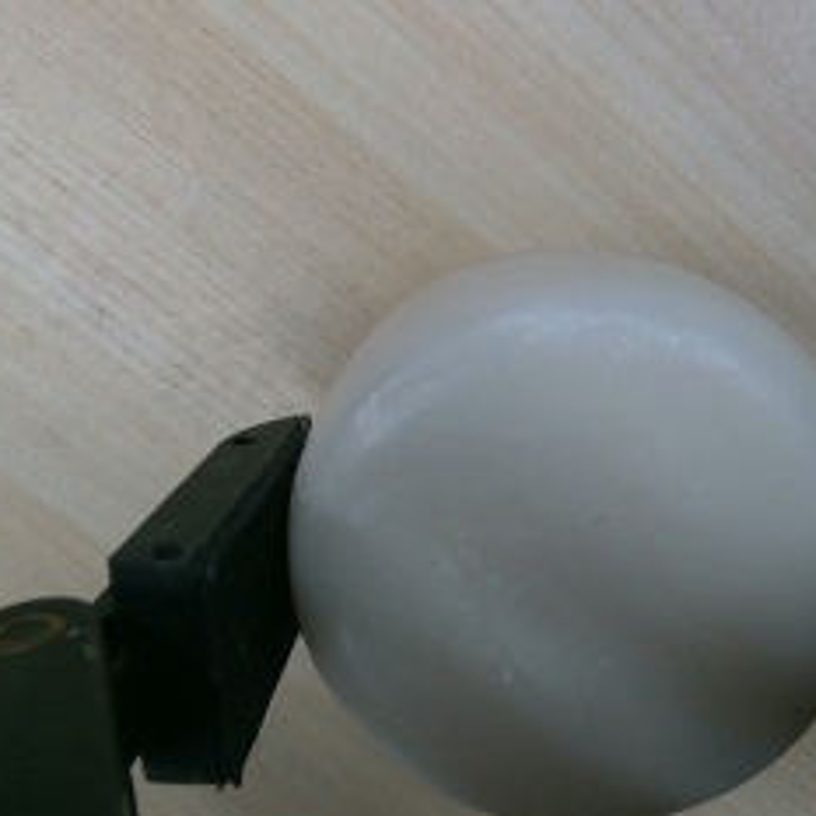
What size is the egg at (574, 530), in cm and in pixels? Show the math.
Real span: about 6.2 cm
Endpoints: (375, 331), (789, 745)
Span in pixels = sqrt((789 - 375)^2 + (745 - 331)^2) = 585 px
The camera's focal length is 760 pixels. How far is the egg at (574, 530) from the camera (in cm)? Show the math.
Distance from the camera = focal length * real span / span in pixels = 760 * 6.2 / 585 = 8.1 cm
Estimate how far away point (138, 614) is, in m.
0.07
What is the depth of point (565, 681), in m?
0.08
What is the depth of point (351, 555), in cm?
7.8
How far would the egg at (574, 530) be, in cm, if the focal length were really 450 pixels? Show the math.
Distance from the camera = focal length * real span / span in pixels = 450 * 6.2 / 585 = 4.8 cm
